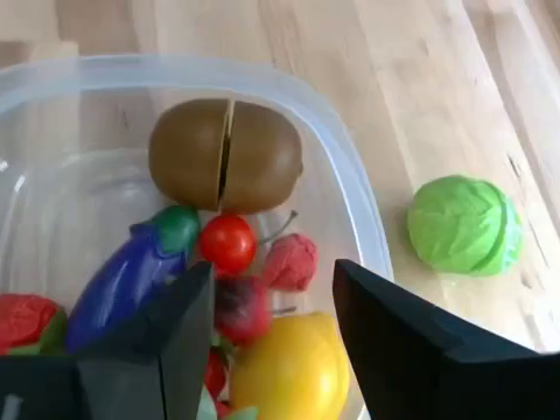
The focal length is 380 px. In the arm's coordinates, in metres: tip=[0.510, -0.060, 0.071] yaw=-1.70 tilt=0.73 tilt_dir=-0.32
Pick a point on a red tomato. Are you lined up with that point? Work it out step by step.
Red tomato: pixel (226, 240)
Going straight down, the gripper lands at: (256, 294)
Error right in the image ≈ -0.011 m
Error up in the image ≈ 0.021 m
Image right, in the arm's axes = (cos(yaw), sin(yaw)) = (cos(-1.70), sin(-1.70)) = (-0.129, -0.992)
Image up, in the arm's axes = (-sin(yaw), cos(yaw)) = (0.992, -0.129)
Move = error right * image right + error up * image up = -0.011 * (-0.129, -0.992) + 0.021 * (0.992, -0.129) = (0.022, 0.008) m
Target = tip + move = (0.510, -0.060) + (0.022, 0.008) = (0.532, -0.052) m
Length of the move = sqrt(0.022^2 + 0.008^2) = 0.023 m
Lined up (within 0.02 m)? 0.023 >= 0.02, so no
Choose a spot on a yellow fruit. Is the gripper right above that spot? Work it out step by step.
Yellow fruit: pixel (293, 366)
Going straight down, the gripper lands at: (256, 294)
Error right in the image ≈ 0.011 m
Error up in the image ≈ -0.025 m
Image right, in the arm's axes = (cos(yaw), sin(yaw)) = (cos(-1.70), sin(-1.70)) = (-0.129, -0.992)
Image up, in the arm's axes = (-sin(yaw), cos(yaw)) = (0.992, -0.129)
Move = error right * image right + error up * image up = 0.011 * (-0.129, -0.992) + (-0.025) * (0.992, -0.129) = (-0.026, -0.008) m
Target = tip + move = (0.510, -0.060) + (-0.026, -0.008) = (0.484, -0.068) m
Length of the move = sqrt((-0.026)^2 + (-0.008)^2) = 0.027 m
Lined up (within 0.02 m)? 0.027 >= 0.02, so no
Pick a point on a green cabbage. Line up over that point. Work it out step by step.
Green cabbage: pixel (464, 224)
Going straight down, the gripper lands at: (256, 294)
Error right in the image ≈ 0.097 m
Error up in the image ≈ 0.035 m
Image right, in the arm's axes = (cos(yaw), sin(yaw)) = (cos(-1.70), sin(-1.70)) = (-0.129, -0.992)
Image up, in the arm's axes = (-sin(yaw), cos(yaw)) = (0.992, -0.129)
Move = error right * image right + error up * image up = 0.097 * (-0.129, -0.992) + 0.035 * (0.992, -0.129) = (0.022, -0.101) m
Target = tip + move = (0.510, -0.060) + (0.022, -0.101) = (0.532, -0.161) m
Length of the move = sqrt(0.022^2 + (-0.101)^2) = 0.103 m
Lined up before moving (within 0.02 m)? 0.103 >= 0.02, so no
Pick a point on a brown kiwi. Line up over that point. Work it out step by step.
Brown kiwi: pixel (225, 154)
Going straight down, the gripper lands at: (256, 294)
Error right in the image ≈ -0.013 m
Error up in the image ≈ 0.054 m
Image right, in the arm's axes = (cos(yaw), sin(yaw)) = (cos(-1.70), sin(-1.70)) = (-0.129, -0.992)
Image up, in the arm's axes = (-sin(yaw), cos(yaw)) = (0.992, -0.129)
Move = error right * image right + error up * image up = -0.013 * (-0.129, -0.992) + 0.054 * (0.992, -0.129) = (0.055, 0.006) m
Target = tip + move = (0.510, -0.060) + (0.055, 0.006) = (0.565, -0.054) m
Length of the move = sqrt(0.055^2 + 0.006^2) = 0.055 m
Lined up before moving (within 0.02 m)? 0.055 >= 0.02, so no
